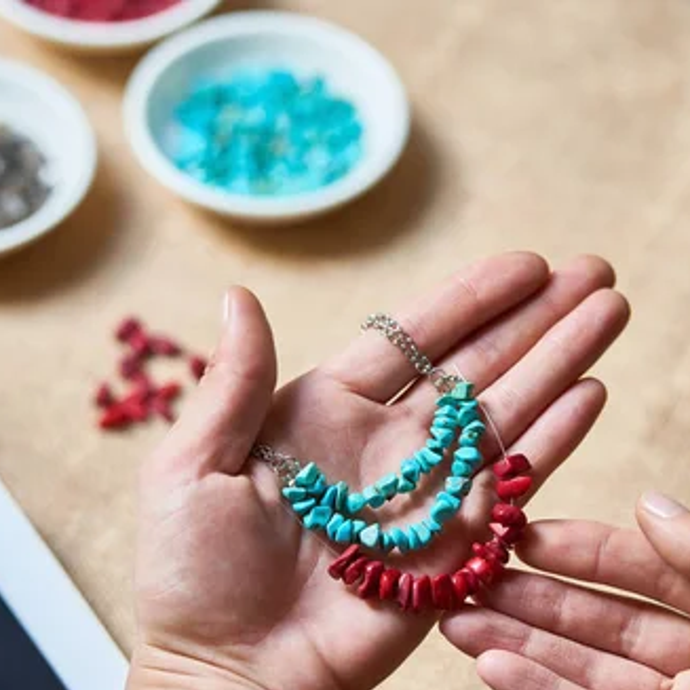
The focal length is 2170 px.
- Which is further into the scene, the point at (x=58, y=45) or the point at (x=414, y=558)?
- The point at (x=58, y=45).
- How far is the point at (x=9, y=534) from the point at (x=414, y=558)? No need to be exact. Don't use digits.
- One hundred twenty-three millimetres.
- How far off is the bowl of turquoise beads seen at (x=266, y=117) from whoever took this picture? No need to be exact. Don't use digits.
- Seven hundred seventy-one millimetres.
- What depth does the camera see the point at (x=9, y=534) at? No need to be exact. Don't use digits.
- Six hundred sixty millimetres.
